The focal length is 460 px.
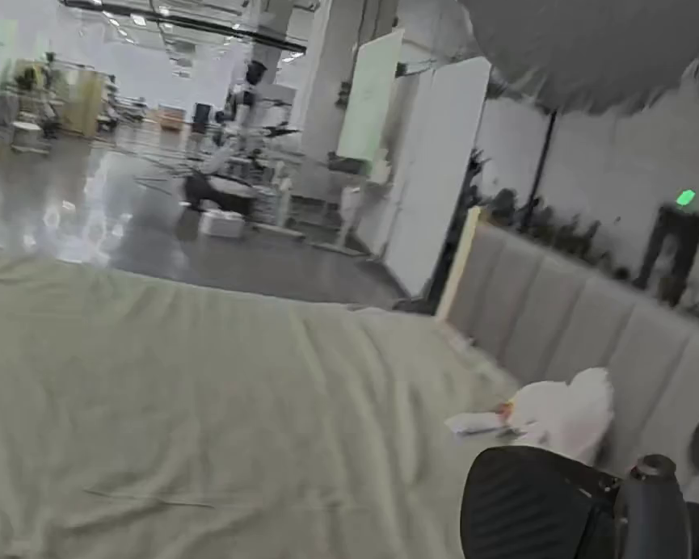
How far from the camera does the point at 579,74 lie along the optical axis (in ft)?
4.201

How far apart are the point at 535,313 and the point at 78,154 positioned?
5.945 metres

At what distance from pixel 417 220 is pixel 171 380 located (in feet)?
9.809

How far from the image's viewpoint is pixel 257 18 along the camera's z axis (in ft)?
21.330

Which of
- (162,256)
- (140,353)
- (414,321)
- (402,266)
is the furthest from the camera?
(402,266)

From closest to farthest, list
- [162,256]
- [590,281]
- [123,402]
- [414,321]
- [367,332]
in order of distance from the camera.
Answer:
[123,402]
[590,281]
[367,332]
[414,321]
[162,256]

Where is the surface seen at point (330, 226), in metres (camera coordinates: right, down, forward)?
(-0.208, -0.583, 5.080)

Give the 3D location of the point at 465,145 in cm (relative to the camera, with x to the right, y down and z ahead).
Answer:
(80.7, -85.5, 296.2)

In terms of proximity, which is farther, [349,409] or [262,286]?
[262,286]

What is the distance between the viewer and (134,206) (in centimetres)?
379.7

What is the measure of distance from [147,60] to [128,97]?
0.691 metres

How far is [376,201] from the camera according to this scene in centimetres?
439.6

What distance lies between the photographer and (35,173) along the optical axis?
386.7cm

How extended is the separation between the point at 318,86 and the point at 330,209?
1.673 meters

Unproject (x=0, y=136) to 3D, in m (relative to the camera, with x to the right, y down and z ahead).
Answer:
(-4.436, -1.823, 4.488)

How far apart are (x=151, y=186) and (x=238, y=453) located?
473.4cm

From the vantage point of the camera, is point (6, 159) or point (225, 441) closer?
point (225, 441)

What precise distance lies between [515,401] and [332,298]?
6.856ft

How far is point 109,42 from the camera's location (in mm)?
5799

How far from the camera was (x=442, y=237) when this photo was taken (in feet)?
10.281

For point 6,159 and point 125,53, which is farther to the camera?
point 125,53

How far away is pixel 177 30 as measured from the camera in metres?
6.070

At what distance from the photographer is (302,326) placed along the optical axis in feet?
3.779
